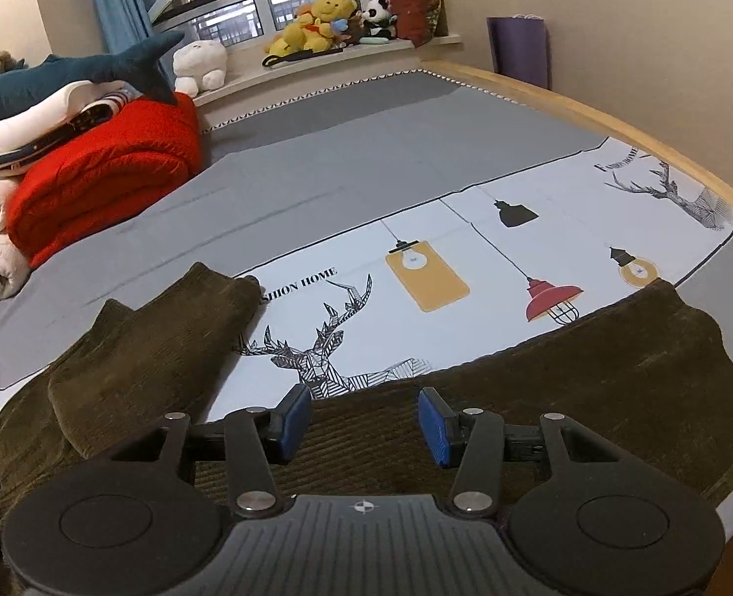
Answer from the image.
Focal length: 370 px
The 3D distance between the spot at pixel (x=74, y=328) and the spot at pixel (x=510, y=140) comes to 93.4cm.
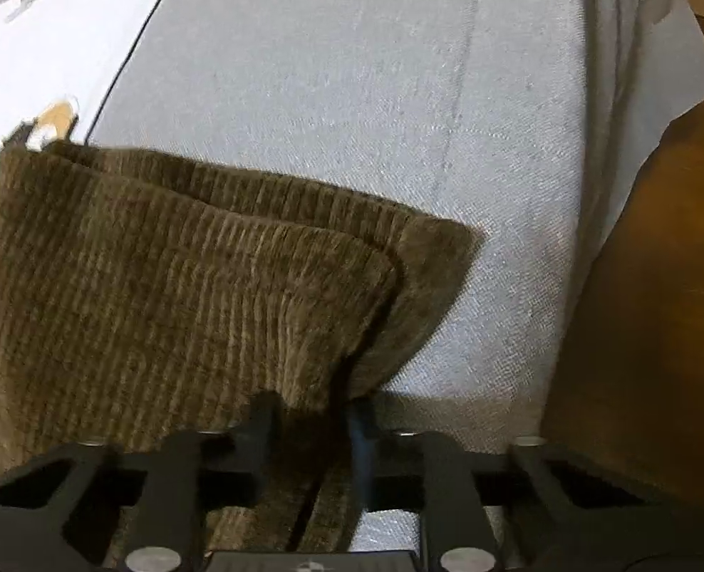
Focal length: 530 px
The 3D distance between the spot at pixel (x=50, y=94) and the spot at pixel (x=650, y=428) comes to 69.9cm.
